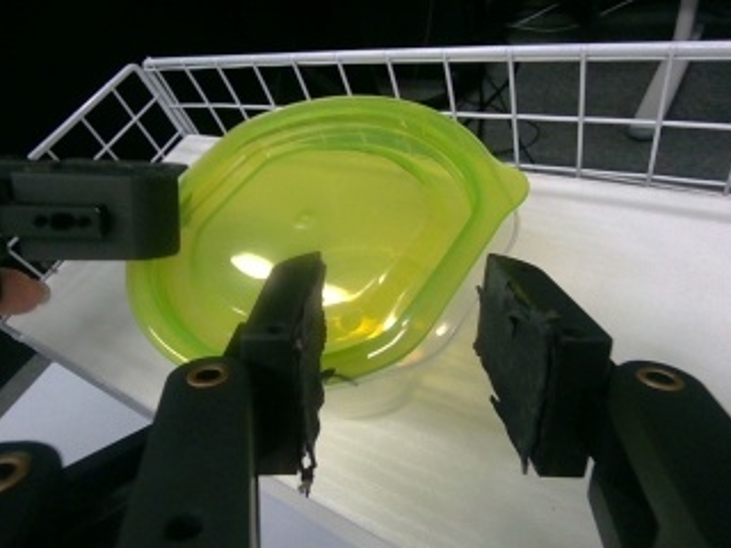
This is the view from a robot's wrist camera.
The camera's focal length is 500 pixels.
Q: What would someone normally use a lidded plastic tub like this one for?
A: It is normally used for storing food and keeping it fresh.
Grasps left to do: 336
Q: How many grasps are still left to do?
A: 336 grasps
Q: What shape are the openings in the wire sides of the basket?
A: The openings are roughly rectangular, like a grid.
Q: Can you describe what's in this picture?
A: A black gripper reaches toward a clear container with a yellow-green lid, sitting in a white wire basket with a pale, flat bottom.
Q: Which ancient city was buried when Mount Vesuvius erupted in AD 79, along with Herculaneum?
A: Pompeii was buried in that eruption.
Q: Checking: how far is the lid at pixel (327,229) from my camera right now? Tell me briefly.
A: 14.2 cm.
